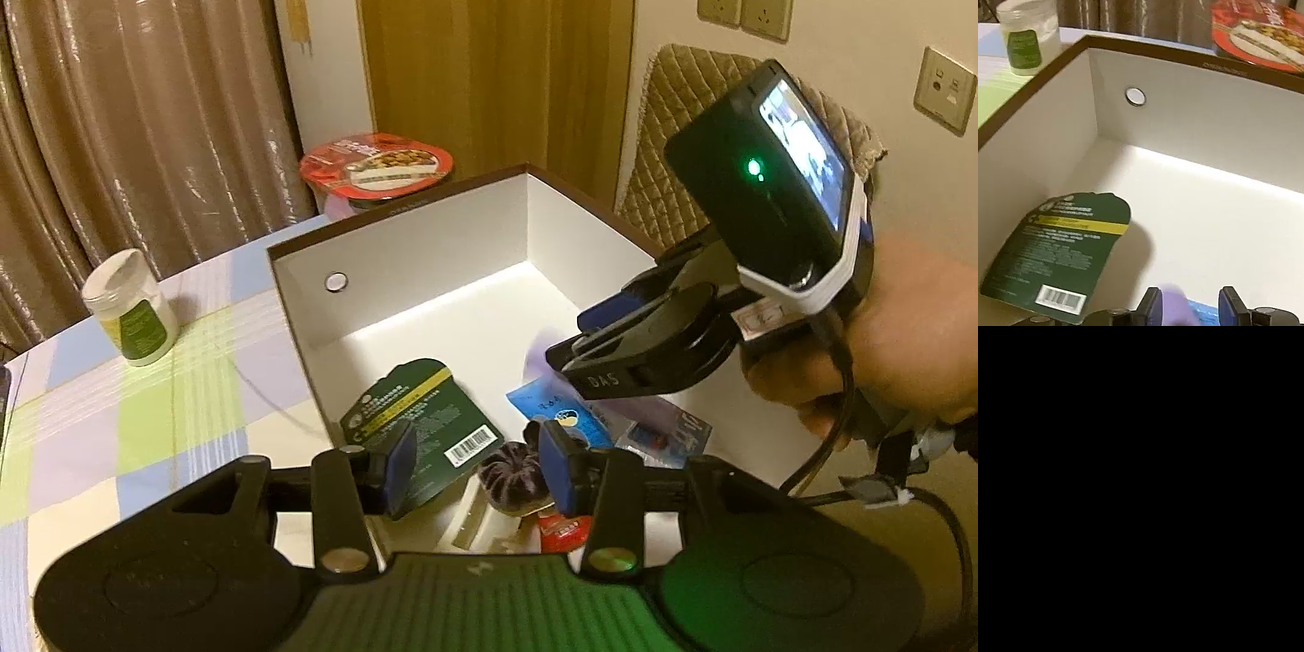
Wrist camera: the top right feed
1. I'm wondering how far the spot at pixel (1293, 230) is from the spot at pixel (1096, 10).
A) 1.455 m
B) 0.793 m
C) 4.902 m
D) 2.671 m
A
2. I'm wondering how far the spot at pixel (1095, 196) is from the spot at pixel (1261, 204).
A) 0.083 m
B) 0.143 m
B
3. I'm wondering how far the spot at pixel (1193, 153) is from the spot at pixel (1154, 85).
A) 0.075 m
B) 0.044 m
A
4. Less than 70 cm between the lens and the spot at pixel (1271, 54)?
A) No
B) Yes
B
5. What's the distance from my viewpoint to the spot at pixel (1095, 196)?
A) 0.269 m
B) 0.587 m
A
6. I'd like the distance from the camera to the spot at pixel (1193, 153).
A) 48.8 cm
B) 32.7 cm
B
